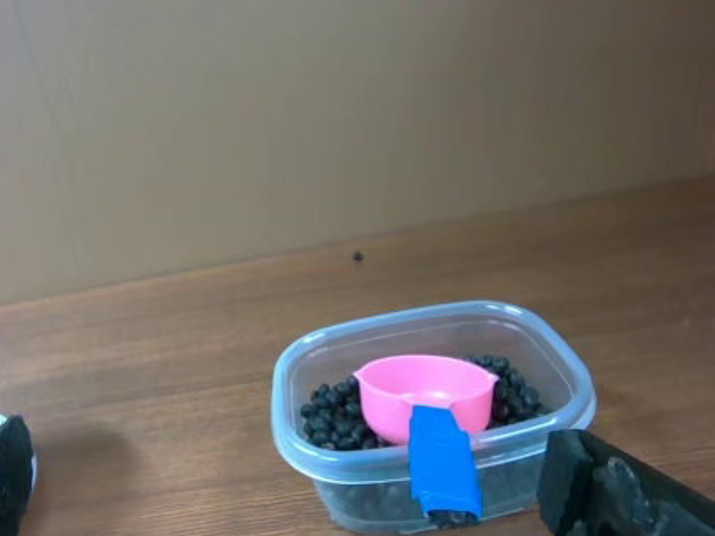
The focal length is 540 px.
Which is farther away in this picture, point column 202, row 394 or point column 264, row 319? Point column 264, row 319
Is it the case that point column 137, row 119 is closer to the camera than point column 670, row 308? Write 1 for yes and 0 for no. 0
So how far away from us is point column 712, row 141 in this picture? Approximately 67 cm
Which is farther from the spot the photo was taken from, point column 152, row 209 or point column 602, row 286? Point column 152, row 209
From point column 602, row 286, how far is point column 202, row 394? Approximately 35 cm
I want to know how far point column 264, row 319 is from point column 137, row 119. Approximately 25 cm
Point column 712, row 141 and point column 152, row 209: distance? Approximately 65 cm
